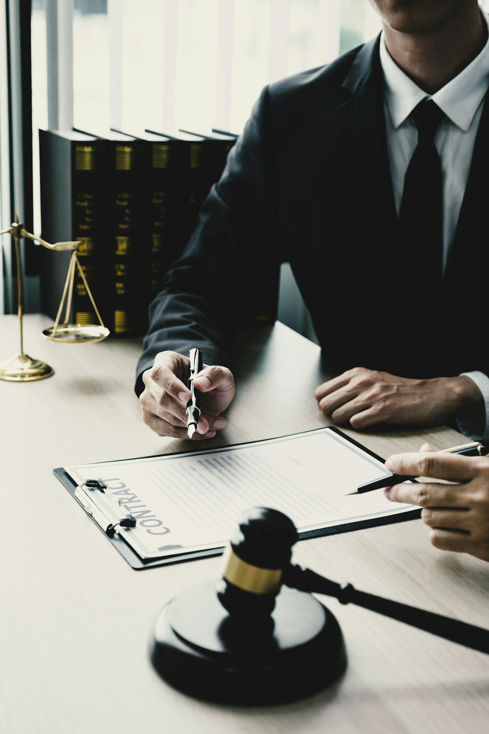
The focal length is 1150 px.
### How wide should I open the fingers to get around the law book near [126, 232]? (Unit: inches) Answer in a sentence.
I'd put it at 1.8 inches.

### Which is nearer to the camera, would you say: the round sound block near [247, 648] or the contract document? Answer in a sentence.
The round sound block is in front.

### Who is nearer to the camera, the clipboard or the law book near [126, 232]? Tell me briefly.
Going with the clipboard.

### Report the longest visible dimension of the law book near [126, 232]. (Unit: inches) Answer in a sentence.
I'd guess 10.1 inches.

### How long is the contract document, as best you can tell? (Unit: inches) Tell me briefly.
Around 10.6 inches, longest side.

